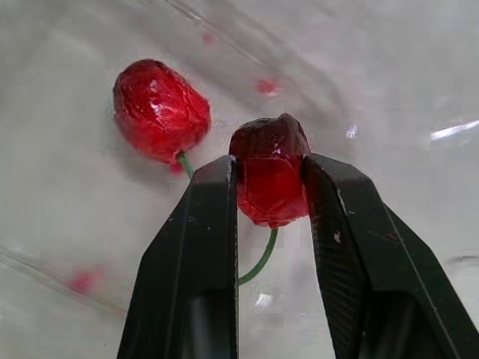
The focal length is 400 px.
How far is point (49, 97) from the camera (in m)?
0.137
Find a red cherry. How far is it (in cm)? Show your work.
Position in the image: (161, 113)
Endpoints: (116, 79), (197, 143)
Span in the image = √((197 - 116)² + (143 - 79)²) = 103 px
Real span ≈ 3.2 cm
Distance = focal length · real span / span in the image = 400 · 3.2 / 103 = 12.4 cm
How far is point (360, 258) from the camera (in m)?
0.061
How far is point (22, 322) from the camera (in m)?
0.134
